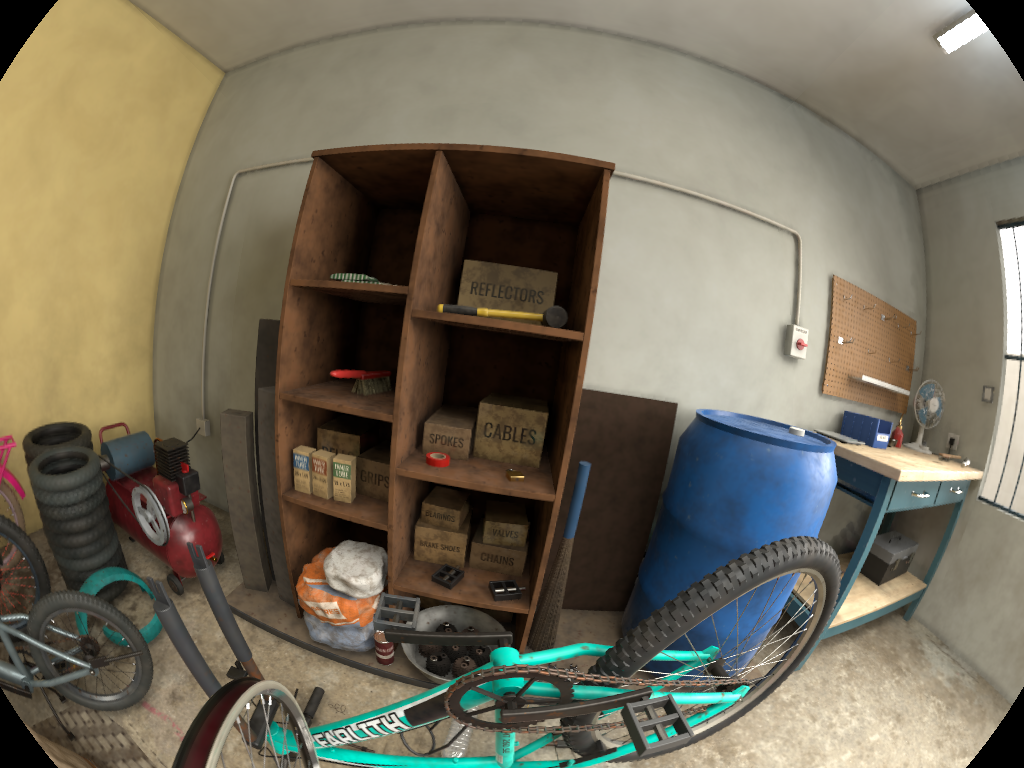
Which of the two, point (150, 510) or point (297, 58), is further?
point (297, 58)

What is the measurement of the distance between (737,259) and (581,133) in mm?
784

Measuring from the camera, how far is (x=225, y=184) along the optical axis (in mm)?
1206

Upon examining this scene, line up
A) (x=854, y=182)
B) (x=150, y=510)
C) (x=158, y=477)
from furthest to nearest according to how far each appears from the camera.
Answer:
1. (x=854, y=182)
2. (x=158, y=477)
3. (x=150, y=510)

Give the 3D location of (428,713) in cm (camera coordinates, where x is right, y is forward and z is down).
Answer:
(-11.9, 34.9, 47.1)

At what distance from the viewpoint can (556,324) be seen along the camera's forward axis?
83.5 centimetres

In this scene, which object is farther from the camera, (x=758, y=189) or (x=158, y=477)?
(x=758, y=189)

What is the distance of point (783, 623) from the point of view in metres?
1.081

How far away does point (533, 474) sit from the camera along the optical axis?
931mm

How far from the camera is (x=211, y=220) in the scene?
123.0 cm

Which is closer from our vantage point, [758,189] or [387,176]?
[387,176]

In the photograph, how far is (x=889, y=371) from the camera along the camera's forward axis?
1139 mm

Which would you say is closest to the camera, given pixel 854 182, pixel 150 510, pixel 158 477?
pixel 150 510

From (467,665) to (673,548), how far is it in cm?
73.0

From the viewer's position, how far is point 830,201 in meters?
1.087

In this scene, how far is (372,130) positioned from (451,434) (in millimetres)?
1288

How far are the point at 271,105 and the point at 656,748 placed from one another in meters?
2.484

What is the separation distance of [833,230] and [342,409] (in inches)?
83.64

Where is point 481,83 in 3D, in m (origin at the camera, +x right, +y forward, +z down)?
(-0.127, 1.120, -1.249)

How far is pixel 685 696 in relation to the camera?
35.1 cm

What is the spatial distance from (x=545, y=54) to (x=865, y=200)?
5.937 ft

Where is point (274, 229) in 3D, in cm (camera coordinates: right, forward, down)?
(-103.8, 122.6, -67.5)

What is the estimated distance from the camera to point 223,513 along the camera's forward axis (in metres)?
1.377
